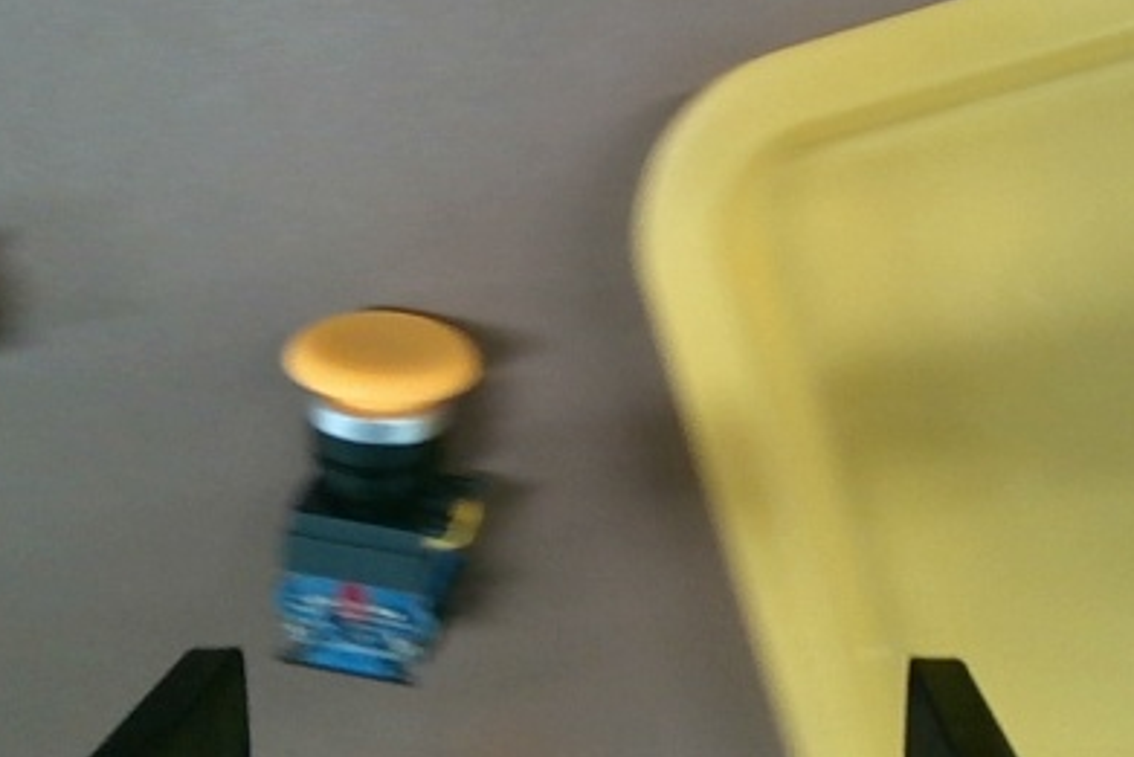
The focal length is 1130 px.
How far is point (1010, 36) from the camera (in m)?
0.211
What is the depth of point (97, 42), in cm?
25.0
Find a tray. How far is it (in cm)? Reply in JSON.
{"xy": [1115, 305], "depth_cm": 24.8}
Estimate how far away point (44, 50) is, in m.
0.252
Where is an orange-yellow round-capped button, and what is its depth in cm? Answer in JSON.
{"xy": [387, 363], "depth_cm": 24.0}
